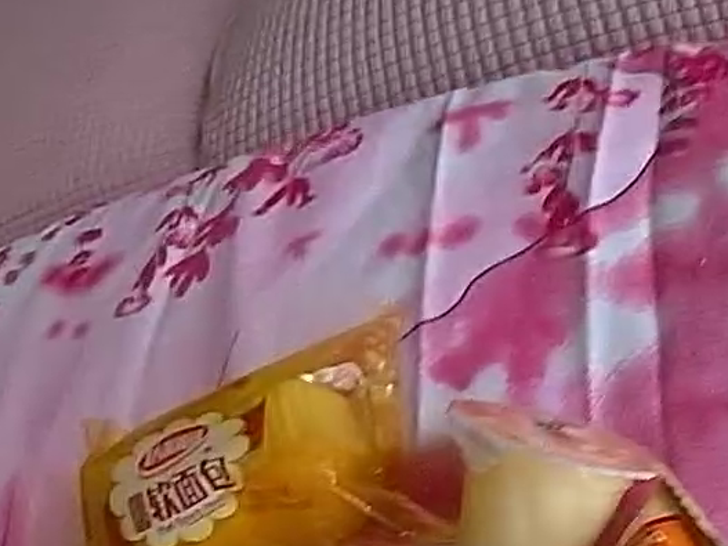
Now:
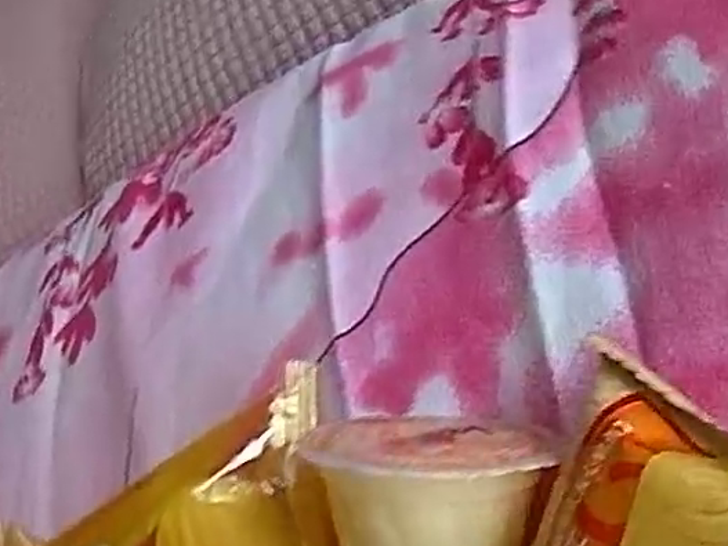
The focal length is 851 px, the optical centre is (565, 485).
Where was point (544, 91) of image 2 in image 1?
[624, 170]
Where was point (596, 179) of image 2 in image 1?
[650, 245]
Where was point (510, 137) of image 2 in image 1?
[591, 200]
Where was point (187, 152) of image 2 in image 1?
[315, 147]
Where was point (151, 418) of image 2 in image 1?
[248, 354]
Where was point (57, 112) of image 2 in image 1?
[184, 78]
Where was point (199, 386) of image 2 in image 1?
[296, 337]
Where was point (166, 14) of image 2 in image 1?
[310, 21]
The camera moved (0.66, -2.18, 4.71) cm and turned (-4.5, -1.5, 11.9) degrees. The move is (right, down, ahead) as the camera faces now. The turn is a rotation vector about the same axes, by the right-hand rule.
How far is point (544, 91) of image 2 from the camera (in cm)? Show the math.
In image 1: (624, 170)
Lens distortion: too large to triangulate
Depth by eye ≈ 17.7 cm
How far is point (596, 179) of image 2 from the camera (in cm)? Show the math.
In image 1: (650, 245)
Lens distortion: too large to triangulate
Depth by eye ≈ 16.6 cm
